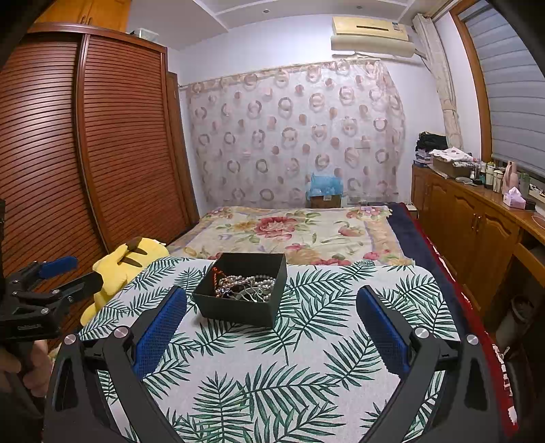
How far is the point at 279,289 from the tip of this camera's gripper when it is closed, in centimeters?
21.8

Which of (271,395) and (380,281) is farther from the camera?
(380,281)

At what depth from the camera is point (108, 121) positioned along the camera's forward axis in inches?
28.23

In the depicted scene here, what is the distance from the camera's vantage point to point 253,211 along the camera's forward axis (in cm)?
160.0

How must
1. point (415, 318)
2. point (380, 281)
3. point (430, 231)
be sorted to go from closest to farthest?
point (415, 318) < point (380, 281) < point (430, 231)

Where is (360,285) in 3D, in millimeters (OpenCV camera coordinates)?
(164, 101, 351)

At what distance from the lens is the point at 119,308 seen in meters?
0.351

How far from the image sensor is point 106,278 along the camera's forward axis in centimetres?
54.3

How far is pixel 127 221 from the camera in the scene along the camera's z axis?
93.4 cm

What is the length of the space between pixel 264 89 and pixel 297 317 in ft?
7.216

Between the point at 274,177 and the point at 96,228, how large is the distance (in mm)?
1779

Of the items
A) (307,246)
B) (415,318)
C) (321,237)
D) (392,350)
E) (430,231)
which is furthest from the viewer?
(430,231)

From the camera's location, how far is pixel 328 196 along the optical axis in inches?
78.06

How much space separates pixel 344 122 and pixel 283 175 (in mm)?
855

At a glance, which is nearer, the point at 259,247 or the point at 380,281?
the point at 380,281

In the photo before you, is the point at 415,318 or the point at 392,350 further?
the point at 415,318

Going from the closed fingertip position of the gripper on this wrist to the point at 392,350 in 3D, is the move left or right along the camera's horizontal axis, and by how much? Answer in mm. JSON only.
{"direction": "right", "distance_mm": 49}

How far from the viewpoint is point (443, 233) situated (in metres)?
1.272

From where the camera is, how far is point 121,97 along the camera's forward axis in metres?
0.760

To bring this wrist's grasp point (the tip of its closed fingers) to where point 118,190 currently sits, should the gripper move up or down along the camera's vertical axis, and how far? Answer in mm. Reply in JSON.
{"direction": "up", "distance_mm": 239}

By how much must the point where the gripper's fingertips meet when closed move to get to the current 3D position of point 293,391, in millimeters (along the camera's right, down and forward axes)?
(26, 158, 68)

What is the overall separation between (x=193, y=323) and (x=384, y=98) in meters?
2.317

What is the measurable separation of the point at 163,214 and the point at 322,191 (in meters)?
1.488

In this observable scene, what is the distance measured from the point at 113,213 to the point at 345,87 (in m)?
2.195

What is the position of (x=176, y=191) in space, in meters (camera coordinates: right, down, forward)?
(-0.668, -0.271, 1.369)

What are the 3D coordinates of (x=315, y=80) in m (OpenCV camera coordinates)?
(0.442, -1.503, 1.687)

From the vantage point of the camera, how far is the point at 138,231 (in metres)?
1.011
